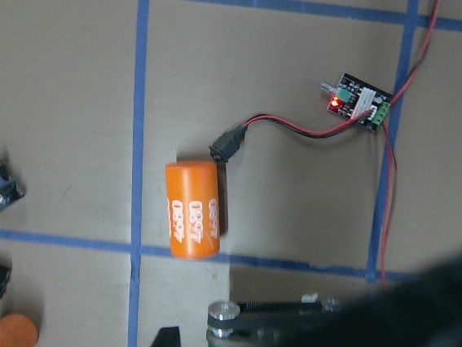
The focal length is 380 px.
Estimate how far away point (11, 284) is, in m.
0.393
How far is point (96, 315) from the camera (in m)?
0.398
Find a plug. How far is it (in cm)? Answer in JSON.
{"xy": [226, 144], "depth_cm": 34.2}
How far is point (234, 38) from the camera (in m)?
0.343
